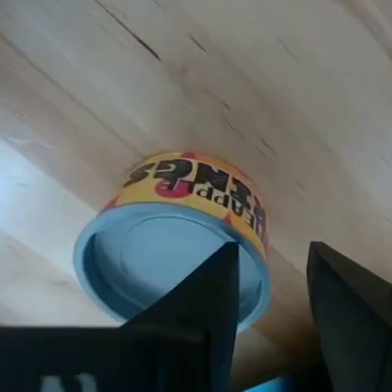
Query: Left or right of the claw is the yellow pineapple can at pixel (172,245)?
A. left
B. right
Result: A
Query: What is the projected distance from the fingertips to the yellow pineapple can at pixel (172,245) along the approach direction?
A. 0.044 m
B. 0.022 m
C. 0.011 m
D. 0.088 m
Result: C
